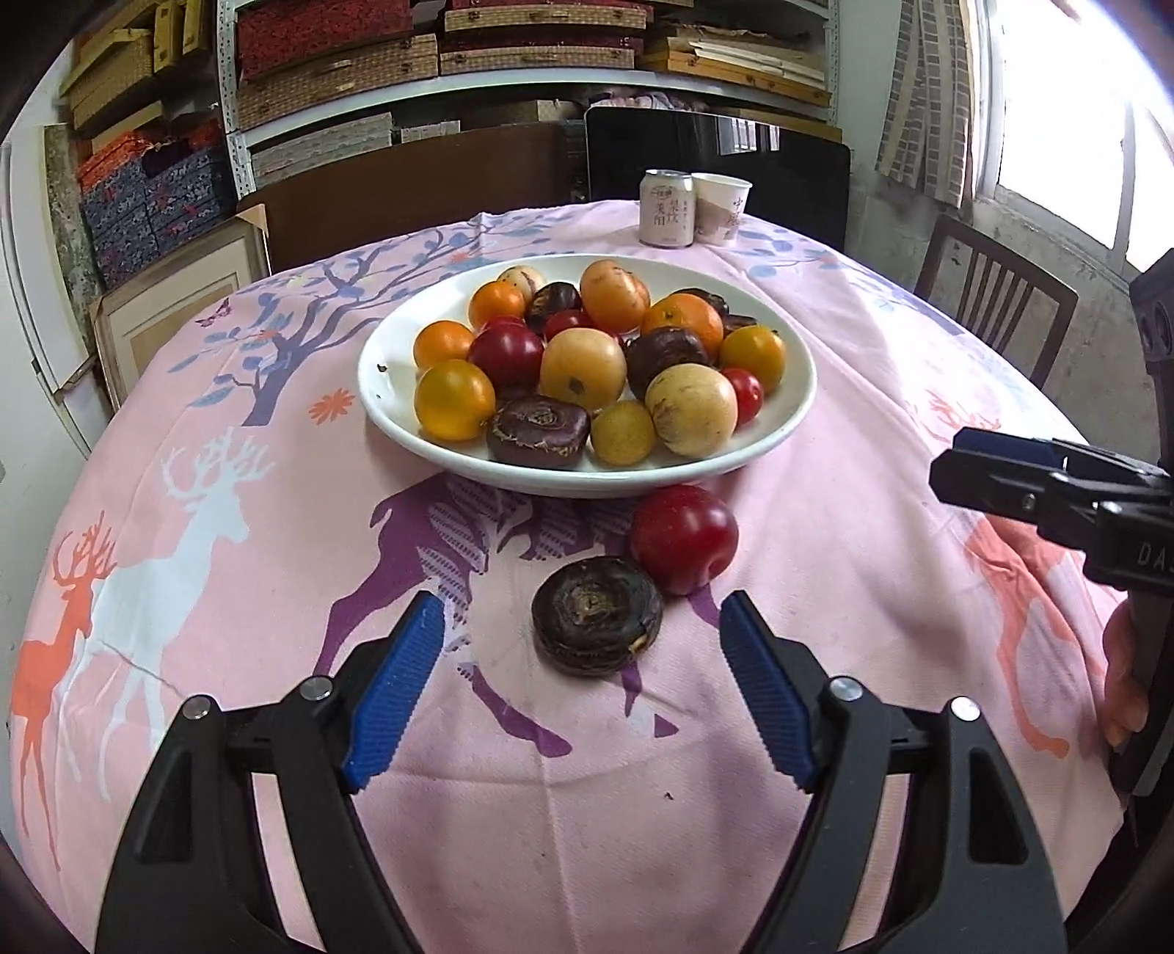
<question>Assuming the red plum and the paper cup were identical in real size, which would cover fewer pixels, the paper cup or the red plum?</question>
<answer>the paper cup</answer>
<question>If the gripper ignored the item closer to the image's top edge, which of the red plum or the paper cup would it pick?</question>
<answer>the red plum</answer>
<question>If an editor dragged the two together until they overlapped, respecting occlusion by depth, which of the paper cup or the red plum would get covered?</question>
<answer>the paper cup</answer>
